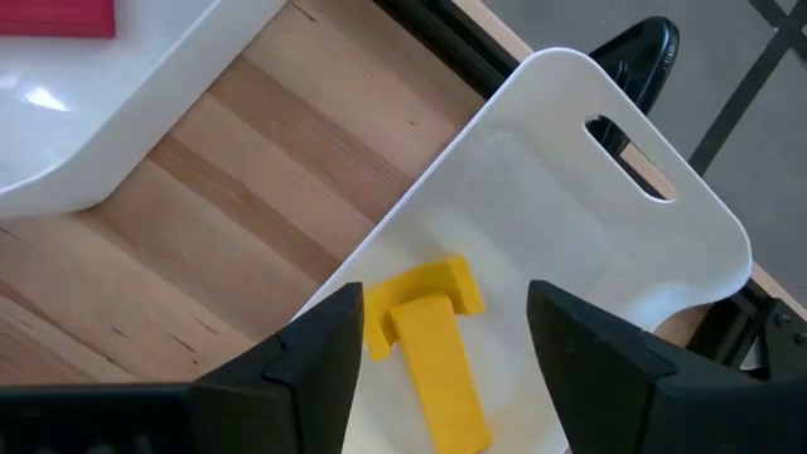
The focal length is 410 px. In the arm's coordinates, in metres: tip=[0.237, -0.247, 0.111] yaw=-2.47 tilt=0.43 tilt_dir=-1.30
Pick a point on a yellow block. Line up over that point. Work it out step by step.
Yellow block: pixel (424, 319)
Where the gripper would land: (392, 270)
Error right in the picture ≈ 0.014 m
Error up in the picture ≈ -0.024 m
Picture right, in the arm's axes = (cos(yaw), sin(yaw)) = (cos(-2.47), sin(-2.47)) = (-0.783, -0.622)
Picture up, in the arm's axes = (-sin(yaw), cos(yaw)) = (0.622, -0.783)
Move = error right · picture right + error up · picture up = 0.014 · (-0.783, -0.622) + (-0.024) · (0.622, -0.783) = (-0.026, 0.010) m
New position = tip + move = (0.237, -0.247) + (-0.026, 0.010) = (0.211, -0.237) m
Distance to move = √((-0.026)² + 0.010²) = 0.028 m
Lined up to begin with (within 0.02 m)? 0.028 ≥ 0.02, so no
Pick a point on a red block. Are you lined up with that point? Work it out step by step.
Red block: pixel (54, 24)
Where the gripper would land: (392, 270)
Error right in the picture ≈ -0.159 m
Error up in the picture ≈ 0.115 m
Picture right, in the arm's axes = (cos(yaw), sin(yaw)) = (cos(-2.47), sin(-2.47)) = (-0.783, -0.622)
Picture up, in the arm's axes = (-sin(yaw), cos(yaw)) = (0.622, -0.783)
Move = error right · picture right + error up · picture up = -0.159 · (-0.783, -0.622) + 0.115 · (0.622, -0.783) = (0.196, 0.009) m
New position = tip + move = (0.237, -0.247) + (0.196, 0.009) = (0.433, -0.238) m
Distance to move = √(0.196² + 0.009²) = 0.196 m
Lined up (within 0.02 m)? 0.196 ≥ 0.02, so no
